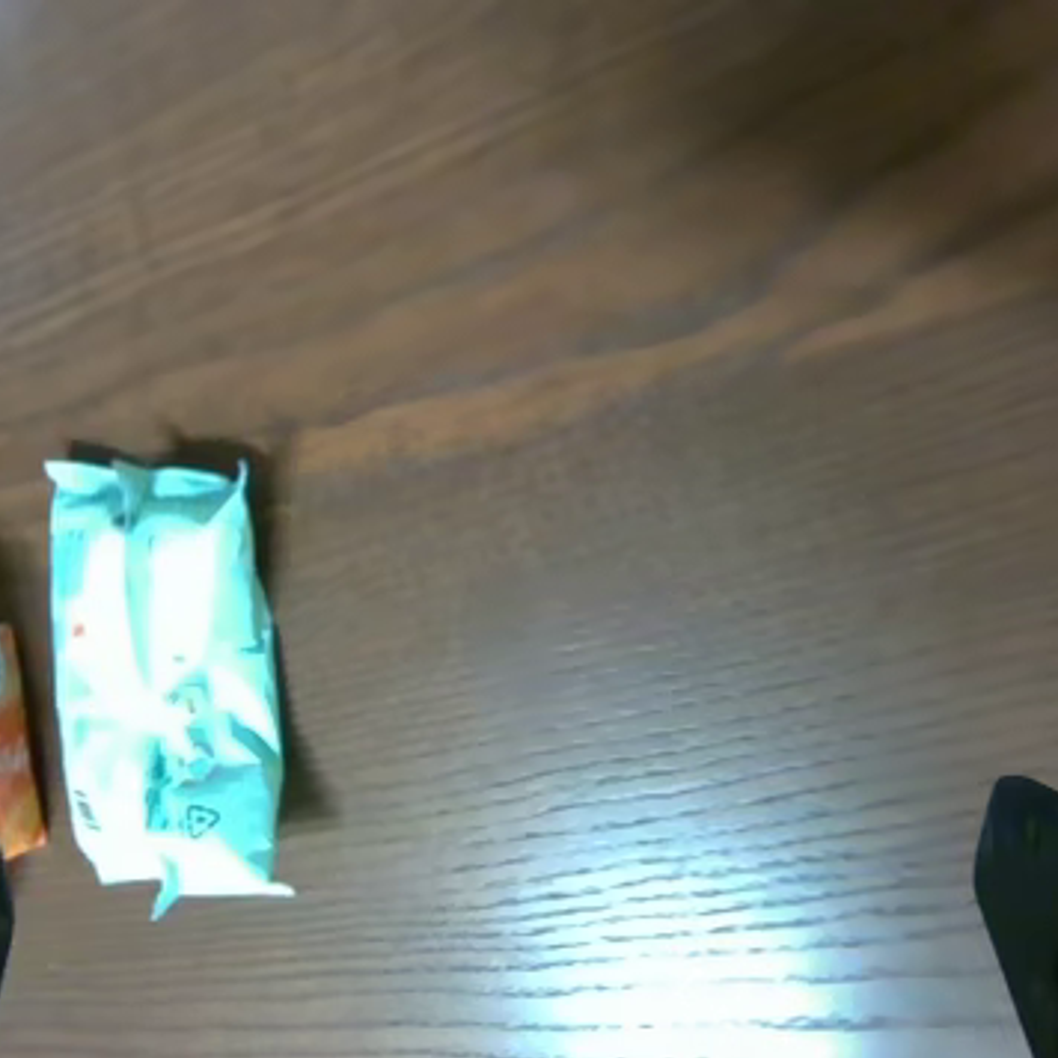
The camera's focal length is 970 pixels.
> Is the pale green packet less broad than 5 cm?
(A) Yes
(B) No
B
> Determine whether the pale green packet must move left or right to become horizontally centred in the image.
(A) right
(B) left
A
